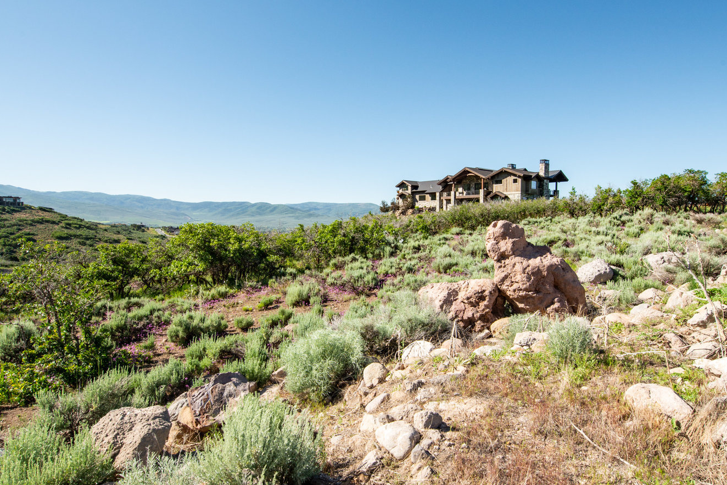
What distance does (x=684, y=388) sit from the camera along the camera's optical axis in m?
3.40

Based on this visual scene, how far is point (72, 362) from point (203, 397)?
313 centimetres

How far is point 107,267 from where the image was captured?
13445 millimetres

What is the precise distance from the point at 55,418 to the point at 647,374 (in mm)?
6690

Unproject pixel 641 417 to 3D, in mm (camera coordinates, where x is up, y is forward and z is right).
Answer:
(-1494, 3045, 2373)

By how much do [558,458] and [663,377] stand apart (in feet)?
6.07

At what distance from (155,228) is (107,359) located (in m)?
32.2

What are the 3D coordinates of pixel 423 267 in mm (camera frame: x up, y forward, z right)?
(-880, 12907, 2125)

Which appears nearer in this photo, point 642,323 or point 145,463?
point 145,463

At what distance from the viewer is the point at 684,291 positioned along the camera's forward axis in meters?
6.30

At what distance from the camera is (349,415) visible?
174 inches

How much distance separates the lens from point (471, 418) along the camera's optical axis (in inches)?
138

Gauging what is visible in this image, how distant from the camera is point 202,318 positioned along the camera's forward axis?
8915mm

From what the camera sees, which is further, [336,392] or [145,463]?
[336,392]

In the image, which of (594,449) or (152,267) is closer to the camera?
(594,449)

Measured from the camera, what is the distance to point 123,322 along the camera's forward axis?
8899 mm

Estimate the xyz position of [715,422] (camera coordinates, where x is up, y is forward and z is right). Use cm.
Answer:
(-142, 277, 278)

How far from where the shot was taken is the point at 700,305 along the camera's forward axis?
522 centimetres

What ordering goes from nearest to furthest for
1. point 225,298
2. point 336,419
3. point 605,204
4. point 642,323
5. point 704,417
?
point 704,417 < point 336,419 < point 642,323 < point 225,298 < point 605,204

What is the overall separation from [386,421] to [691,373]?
3141mm

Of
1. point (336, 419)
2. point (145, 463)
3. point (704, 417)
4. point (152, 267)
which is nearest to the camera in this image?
point (704, 417)

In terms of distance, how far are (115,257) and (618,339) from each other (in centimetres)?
1544

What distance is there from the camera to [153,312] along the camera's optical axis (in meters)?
10.3
